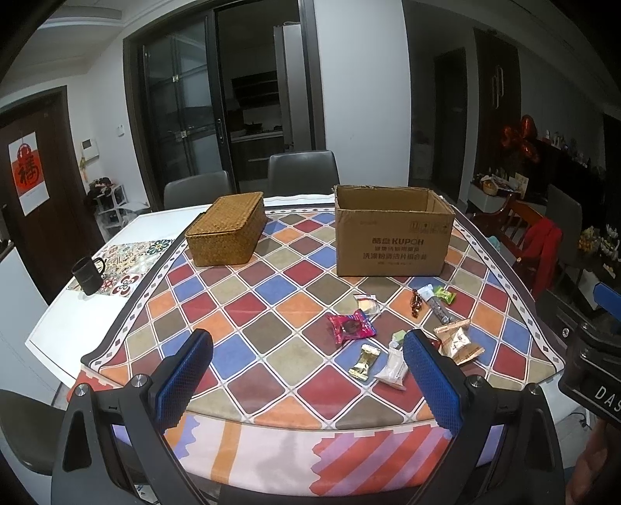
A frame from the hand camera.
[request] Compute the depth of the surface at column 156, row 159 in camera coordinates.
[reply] Around 165cm
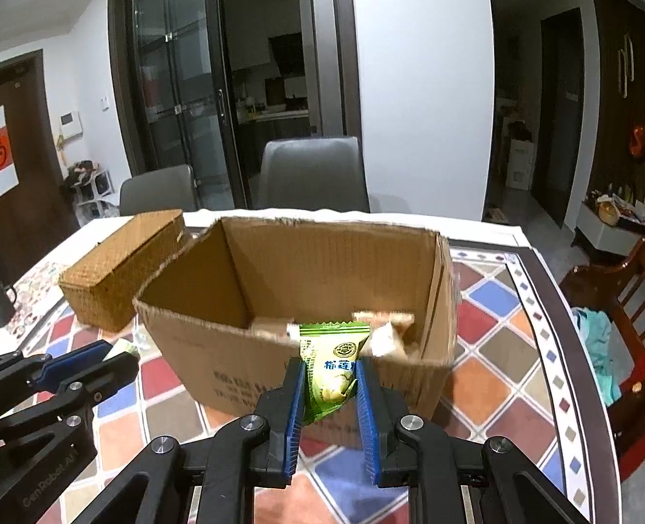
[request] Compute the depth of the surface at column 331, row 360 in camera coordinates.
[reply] Around 12cm
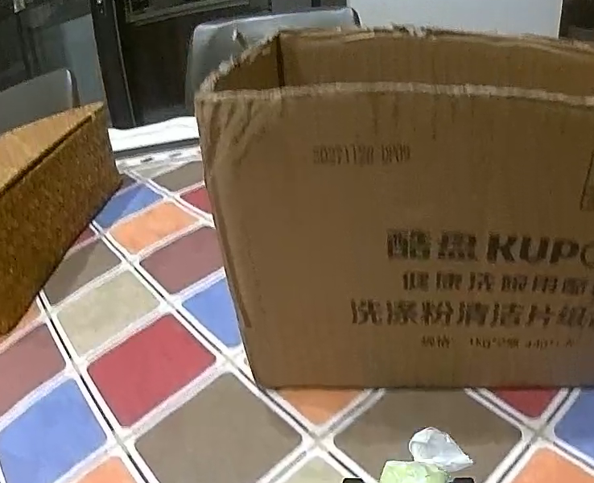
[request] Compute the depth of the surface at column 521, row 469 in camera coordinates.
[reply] Around 18cm
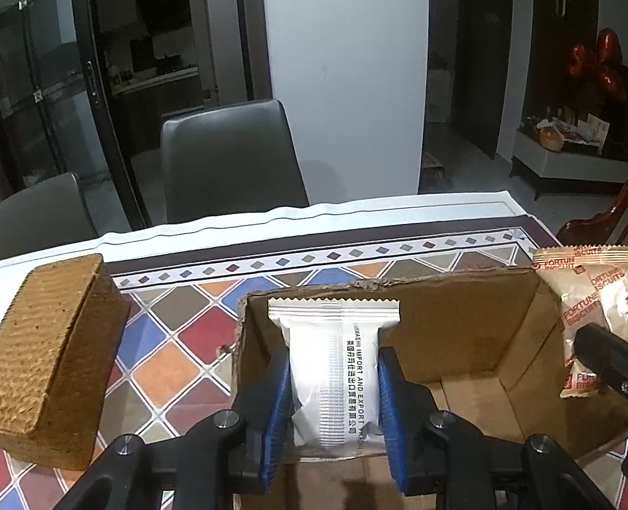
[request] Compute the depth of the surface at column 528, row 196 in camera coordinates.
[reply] Around 200cm
